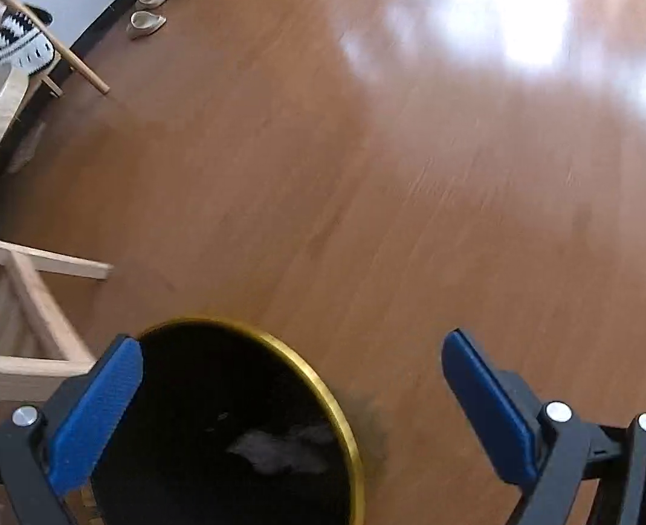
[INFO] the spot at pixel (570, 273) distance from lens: 18 inches
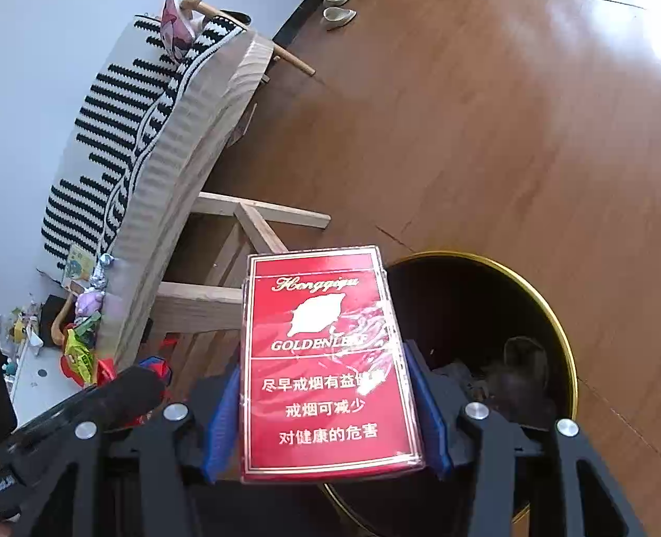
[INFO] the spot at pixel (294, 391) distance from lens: 4 inches
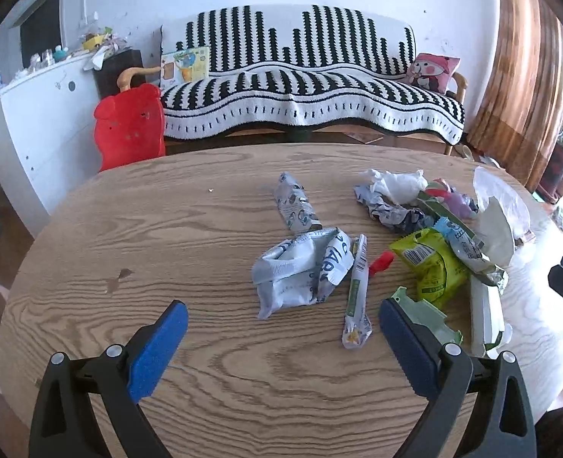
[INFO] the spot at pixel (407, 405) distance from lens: 5 inches
